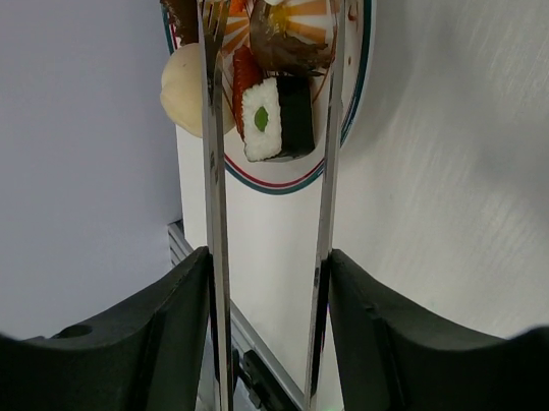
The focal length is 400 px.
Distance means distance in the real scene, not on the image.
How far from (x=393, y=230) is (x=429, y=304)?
0.134ft

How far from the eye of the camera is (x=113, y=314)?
8.5 cm

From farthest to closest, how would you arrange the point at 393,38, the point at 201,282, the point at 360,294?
the point at 393,38
the point at 201,282
the point at 360,294

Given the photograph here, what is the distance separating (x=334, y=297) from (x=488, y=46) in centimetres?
10.2

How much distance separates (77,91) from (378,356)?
0.398 meters

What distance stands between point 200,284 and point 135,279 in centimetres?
49.9

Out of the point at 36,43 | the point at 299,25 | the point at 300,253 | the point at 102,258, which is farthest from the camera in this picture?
the point at 102,258

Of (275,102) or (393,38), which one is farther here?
(275,102)

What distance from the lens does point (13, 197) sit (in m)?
0.405

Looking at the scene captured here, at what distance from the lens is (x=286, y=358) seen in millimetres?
363

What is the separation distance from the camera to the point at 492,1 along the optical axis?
13.1cm

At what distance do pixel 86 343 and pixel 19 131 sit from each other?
38.6cm

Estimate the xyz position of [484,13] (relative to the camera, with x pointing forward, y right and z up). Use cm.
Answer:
(13.4, 7.2, 6.6)

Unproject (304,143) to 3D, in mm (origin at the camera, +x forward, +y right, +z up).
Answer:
(206, 15, 32)

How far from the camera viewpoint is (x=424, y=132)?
16.9 centimetres

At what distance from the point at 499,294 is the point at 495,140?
2.54 inches

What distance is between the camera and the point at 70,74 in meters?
0.373

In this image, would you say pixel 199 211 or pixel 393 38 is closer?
pixel 393 38

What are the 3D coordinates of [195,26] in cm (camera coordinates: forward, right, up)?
(26.0, -5.2, 11.7)

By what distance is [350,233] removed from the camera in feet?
0.757

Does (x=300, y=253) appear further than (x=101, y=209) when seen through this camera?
No

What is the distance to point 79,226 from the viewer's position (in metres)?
0.472

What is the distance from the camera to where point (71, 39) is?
35.6 cm
